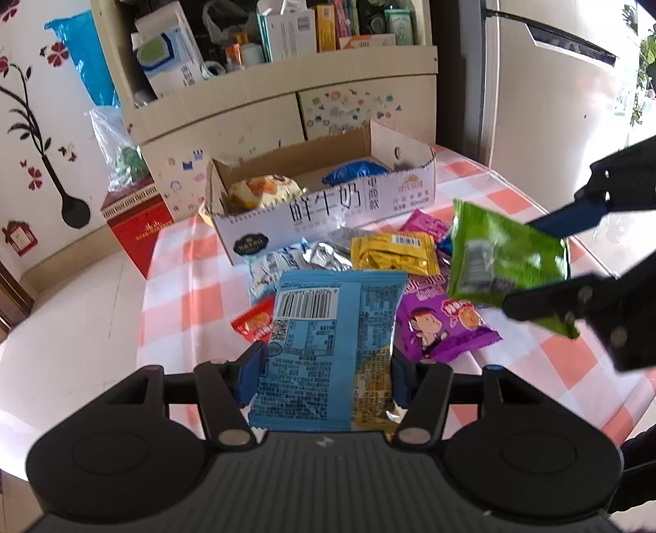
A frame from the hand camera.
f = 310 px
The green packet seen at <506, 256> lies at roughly 0.132 m from the camera.
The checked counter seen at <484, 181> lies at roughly 0.425 m from the camera.
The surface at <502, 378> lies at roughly 0.082 m from the camera.
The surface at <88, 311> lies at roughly 0.764 m from the camera.
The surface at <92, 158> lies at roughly 0.716 m from the camera.
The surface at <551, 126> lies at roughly 0.441 m from the camera.
